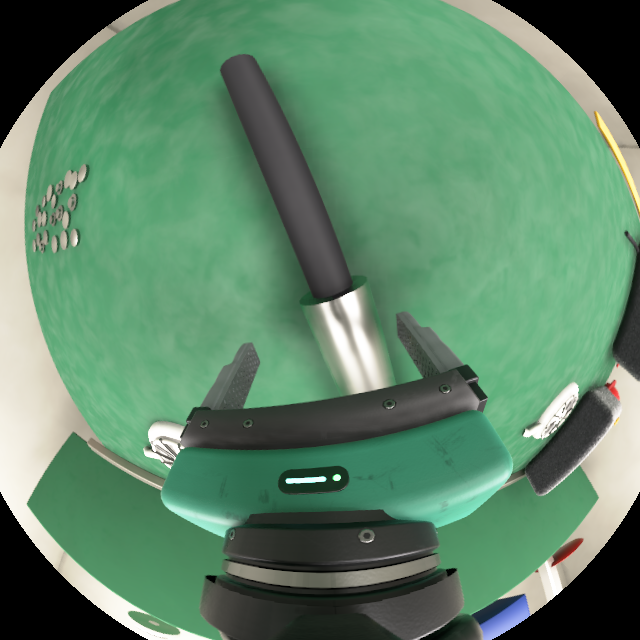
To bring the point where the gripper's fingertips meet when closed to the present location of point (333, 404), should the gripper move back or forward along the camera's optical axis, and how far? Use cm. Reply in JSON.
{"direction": "back", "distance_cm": 9.1}

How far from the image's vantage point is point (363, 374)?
0.524 feet

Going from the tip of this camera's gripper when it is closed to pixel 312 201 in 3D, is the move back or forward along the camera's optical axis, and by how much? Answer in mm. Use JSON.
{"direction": "back", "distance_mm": 38}

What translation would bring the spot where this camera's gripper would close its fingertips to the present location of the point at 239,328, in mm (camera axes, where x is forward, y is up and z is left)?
(41, 6, 83)

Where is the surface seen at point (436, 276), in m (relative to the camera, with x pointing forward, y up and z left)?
(0.183, 0.041, -0.109)

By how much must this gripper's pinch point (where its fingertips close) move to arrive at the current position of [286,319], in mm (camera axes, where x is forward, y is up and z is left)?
(37, 15, 35)

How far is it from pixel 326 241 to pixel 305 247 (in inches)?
0.56

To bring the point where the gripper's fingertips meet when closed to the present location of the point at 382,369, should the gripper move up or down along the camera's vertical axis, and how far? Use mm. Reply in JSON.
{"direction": "down", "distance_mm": 24}

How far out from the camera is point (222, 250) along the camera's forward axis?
0.174 meters

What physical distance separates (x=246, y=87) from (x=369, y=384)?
9.72 inches

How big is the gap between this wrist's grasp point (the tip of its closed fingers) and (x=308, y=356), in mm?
60

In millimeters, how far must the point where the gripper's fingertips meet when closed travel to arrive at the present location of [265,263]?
82

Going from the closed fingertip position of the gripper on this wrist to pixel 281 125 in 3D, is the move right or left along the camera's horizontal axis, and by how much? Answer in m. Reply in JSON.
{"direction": "left", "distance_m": 0.029}

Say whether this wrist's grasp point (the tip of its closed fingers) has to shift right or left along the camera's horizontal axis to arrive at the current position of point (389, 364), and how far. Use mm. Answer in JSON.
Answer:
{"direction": "right", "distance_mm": 54}

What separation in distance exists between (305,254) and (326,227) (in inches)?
0.89

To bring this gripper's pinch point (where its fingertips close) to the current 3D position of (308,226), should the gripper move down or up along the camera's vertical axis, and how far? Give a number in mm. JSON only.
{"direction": "up", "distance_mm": 74}

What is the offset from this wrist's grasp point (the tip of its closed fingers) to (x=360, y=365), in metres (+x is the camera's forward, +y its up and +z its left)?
(-0.008, -0.019, -0.026)

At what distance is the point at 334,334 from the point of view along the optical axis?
148 mm

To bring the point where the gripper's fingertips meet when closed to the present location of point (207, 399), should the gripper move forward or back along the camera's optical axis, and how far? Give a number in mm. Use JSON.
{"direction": "back", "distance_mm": 57}

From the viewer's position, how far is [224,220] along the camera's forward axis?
16.3 centimetres
